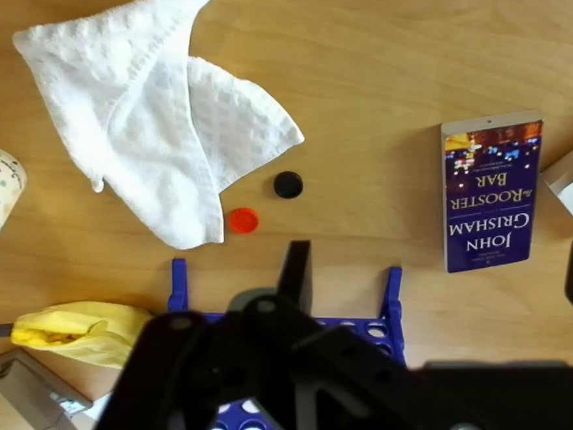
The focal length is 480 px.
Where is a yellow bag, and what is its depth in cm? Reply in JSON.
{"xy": [85, 332], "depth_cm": 55.9}
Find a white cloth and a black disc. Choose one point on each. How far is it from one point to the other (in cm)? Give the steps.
White cloth: pixel (134, 103), depth ≈ 44.0 cm
Black disc: pixel (287, 183), depth ≈ 51.9 cm
Offset across the image ≈ 14.9 cm
Depth offset = 51.9 - 44.0 = 7.9 cm
Straight-line distance = √(offset across the image² + depth offset²) = √(14.9² + 7.9²) = 16.9 cm
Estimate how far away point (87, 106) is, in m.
0.420
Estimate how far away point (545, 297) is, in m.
0.670
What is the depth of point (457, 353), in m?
0.722
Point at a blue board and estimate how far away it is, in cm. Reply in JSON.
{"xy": [394, 308], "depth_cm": 59.8}
